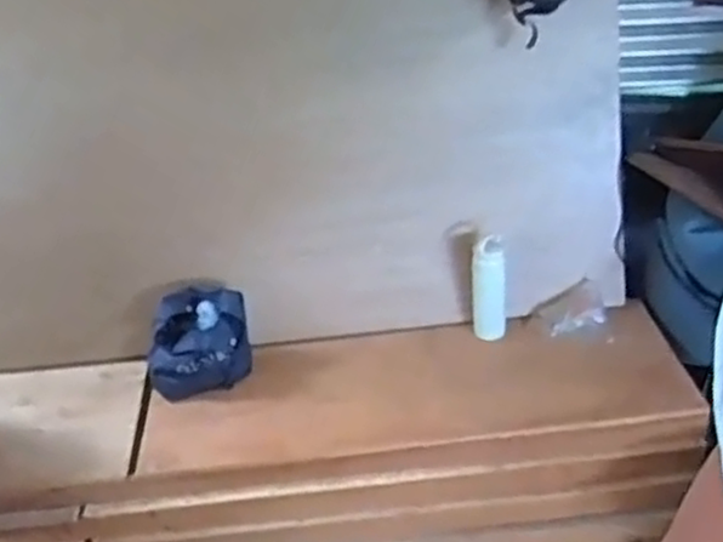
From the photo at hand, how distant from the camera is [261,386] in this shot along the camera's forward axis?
168.3 cm

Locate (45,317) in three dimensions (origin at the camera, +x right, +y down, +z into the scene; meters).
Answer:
(-0.680, 0.099, 1.831)

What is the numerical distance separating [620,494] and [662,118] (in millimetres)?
816

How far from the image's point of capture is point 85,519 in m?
1.576

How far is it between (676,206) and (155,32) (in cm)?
110.4

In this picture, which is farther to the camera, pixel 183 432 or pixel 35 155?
pixel 35 155

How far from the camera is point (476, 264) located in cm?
174.5

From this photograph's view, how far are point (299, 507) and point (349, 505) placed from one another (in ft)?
0.309

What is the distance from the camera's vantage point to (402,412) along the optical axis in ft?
5.278

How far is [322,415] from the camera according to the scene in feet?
5.269

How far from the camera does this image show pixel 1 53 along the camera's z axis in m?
1.809

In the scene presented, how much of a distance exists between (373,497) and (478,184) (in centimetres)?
64.7

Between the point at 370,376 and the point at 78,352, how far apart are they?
2.113 ft

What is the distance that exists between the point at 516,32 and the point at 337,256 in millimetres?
565

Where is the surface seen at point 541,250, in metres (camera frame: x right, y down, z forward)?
(0.371, -0.042, 1.782)

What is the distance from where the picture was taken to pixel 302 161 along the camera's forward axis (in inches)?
68.92

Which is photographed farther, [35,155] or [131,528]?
[35,155]

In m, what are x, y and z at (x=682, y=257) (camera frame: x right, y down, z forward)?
(0.624, -0.026, 1.691)

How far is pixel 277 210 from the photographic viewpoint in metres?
1.769

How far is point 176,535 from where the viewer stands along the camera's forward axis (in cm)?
158.3
